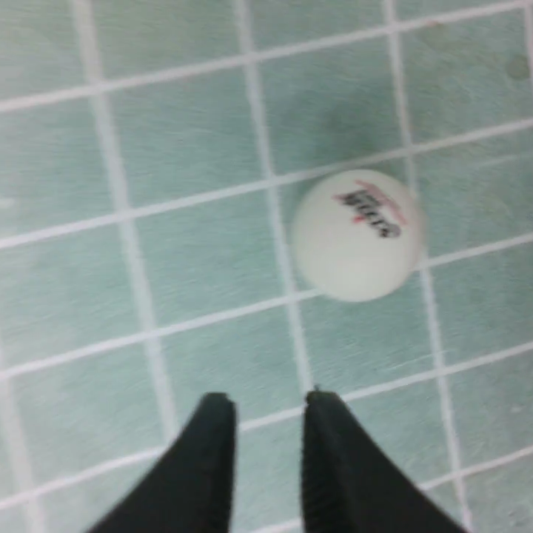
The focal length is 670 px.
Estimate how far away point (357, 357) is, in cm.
22.9
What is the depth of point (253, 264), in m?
0.218
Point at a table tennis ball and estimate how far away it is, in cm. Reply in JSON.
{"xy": [357, 237], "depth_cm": 18.8}
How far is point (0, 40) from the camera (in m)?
0.197
